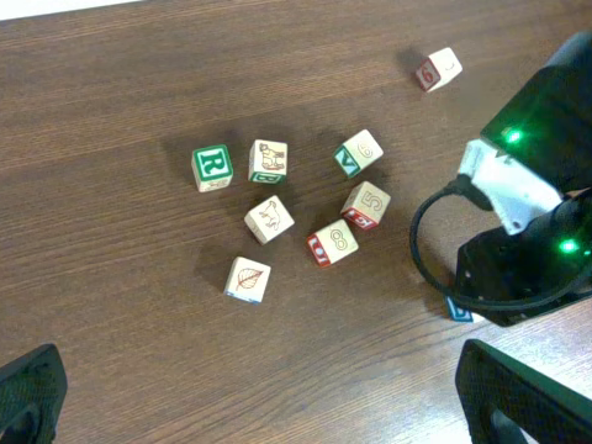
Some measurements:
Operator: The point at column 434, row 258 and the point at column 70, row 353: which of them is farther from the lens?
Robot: That's the point at column 434, row 258.
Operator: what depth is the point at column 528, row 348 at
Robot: Somewhere near 16.7 inches.
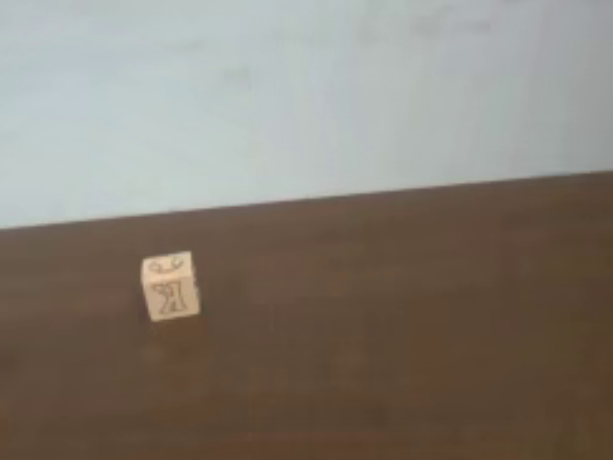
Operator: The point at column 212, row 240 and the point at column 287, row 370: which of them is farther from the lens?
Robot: That's the point at column 212, row 240.
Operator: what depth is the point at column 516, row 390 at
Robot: Somewhere near 15.6 inches.
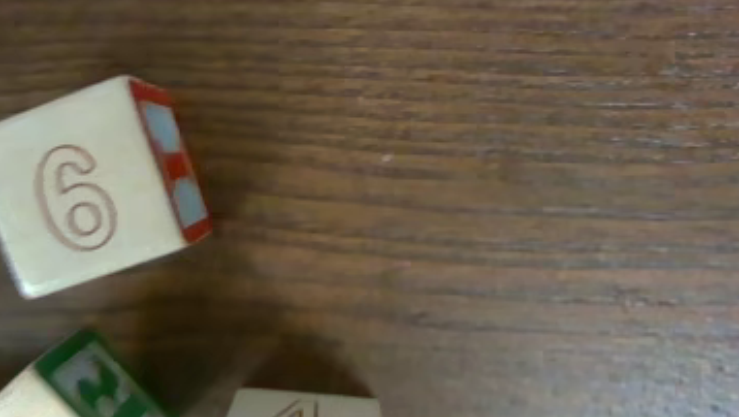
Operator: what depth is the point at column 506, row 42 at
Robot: Somewhere near 5.5 inches.
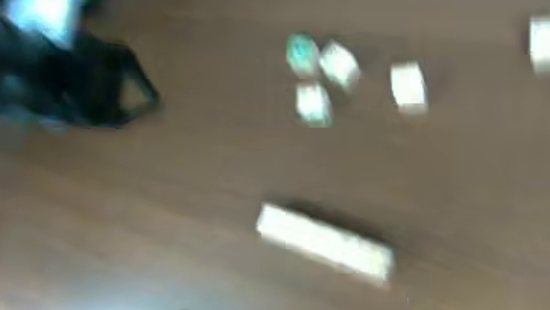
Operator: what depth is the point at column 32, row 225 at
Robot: Somewhere near 30.2 inches.
